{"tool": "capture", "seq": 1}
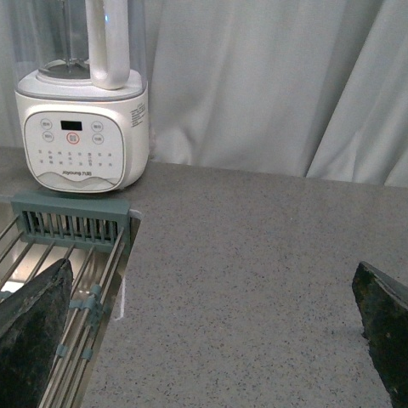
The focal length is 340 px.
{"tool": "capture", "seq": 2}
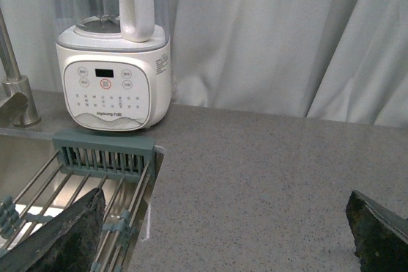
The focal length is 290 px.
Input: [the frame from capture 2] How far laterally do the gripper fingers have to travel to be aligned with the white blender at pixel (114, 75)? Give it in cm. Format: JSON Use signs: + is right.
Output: {"right_cm": -14.5}
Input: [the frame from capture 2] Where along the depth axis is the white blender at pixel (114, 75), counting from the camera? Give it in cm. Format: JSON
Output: {"answer_cm": 48.3}
